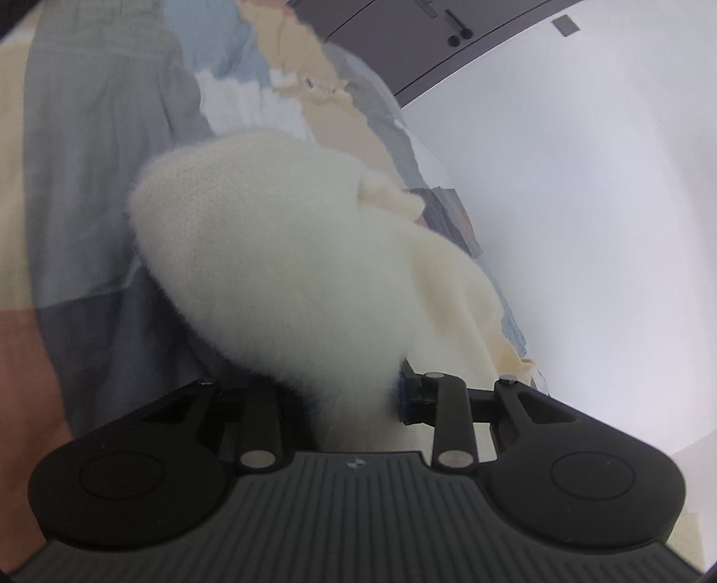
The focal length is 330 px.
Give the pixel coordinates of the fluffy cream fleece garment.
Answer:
(287, 278)

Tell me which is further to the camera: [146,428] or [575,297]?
[575,297]

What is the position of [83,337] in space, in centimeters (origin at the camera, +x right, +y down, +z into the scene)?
(-12.4, 2.3, 11.3)

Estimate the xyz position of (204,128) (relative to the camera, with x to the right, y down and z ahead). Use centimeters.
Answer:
(-12.1, -12.4, 22.4)

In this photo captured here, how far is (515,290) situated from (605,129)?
0.74m

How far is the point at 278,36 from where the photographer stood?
0.42 m

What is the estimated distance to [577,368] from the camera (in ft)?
3.78

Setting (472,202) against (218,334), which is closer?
(218,334)

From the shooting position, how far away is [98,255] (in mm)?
131

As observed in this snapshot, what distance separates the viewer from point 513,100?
103.8 centimetres

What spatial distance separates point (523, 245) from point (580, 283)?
0.28 m

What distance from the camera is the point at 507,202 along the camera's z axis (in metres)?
1.16

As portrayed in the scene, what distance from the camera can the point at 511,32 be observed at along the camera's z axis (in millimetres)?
944

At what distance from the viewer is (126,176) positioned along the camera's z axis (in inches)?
6.22

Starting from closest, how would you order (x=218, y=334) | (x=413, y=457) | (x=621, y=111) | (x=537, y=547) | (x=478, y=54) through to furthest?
(x=537, y=547), (x=413, y=457), (x=218, y=334), (x=621, y=111), (x=478, y=54)

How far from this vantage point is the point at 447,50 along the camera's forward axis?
3.551ft

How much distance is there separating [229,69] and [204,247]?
300 mm

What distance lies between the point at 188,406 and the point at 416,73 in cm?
143.6
